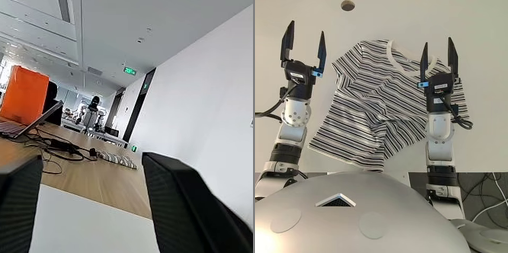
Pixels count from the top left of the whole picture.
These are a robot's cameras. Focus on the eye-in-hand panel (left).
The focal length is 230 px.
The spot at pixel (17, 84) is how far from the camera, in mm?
Around 1135 mm
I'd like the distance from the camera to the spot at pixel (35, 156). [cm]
Around 9.5 cm
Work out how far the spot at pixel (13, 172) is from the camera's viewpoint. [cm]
Around 7.0 cm
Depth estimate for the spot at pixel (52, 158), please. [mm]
Around 698 mm
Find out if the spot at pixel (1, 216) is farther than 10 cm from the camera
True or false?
False
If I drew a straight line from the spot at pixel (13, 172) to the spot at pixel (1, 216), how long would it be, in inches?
Around 0.6 in
